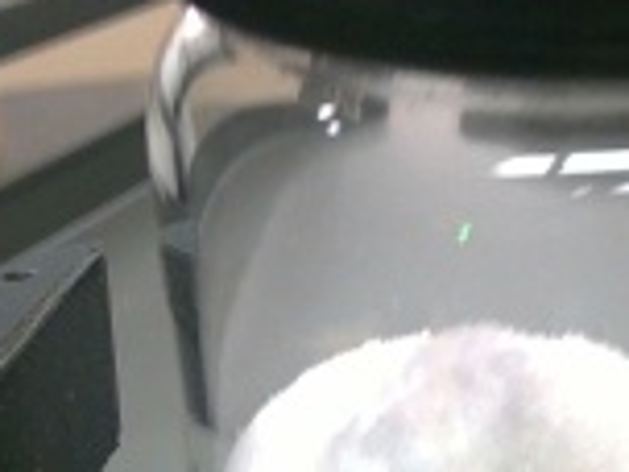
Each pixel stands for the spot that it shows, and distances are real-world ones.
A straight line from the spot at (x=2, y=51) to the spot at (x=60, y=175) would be 0.049 m long.
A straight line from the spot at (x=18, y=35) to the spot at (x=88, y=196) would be 0.064 m long.
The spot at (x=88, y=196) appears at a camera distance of 0.342 m.
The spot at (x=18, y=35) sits 0.335 m from the camera.
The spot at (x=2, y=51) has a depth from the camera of 0.331 m.
